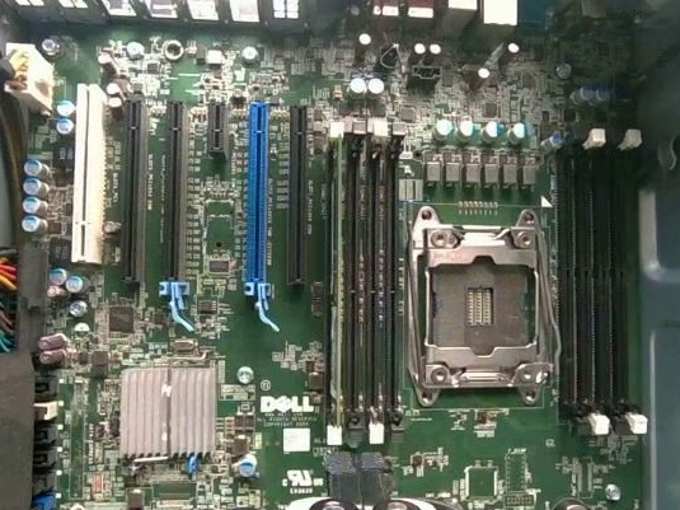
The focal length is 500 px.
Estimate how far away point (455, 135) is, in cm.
27.1
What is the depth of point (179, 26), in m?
0.262
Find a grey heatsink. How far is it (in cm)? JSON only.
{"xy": [167, 402], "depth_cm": 24.6}
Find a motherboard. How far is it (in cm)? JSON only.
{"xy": [322, 279], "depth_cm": 26.3}
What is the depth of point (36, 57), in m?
0.236
